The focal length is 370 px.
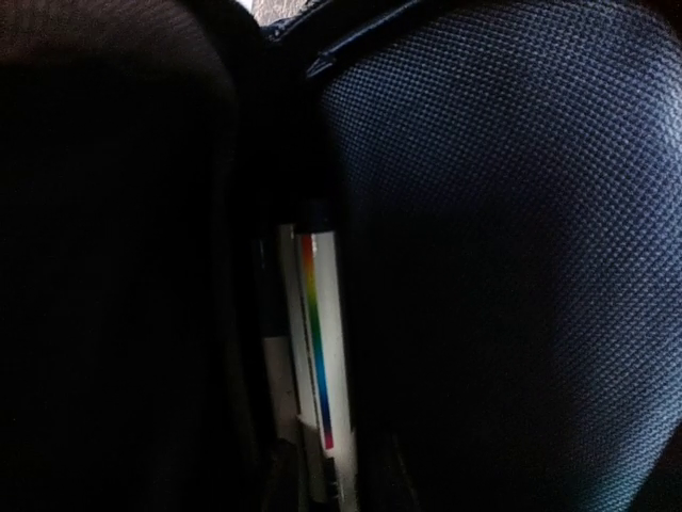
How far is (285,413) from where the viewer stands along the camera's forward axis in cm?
8.9
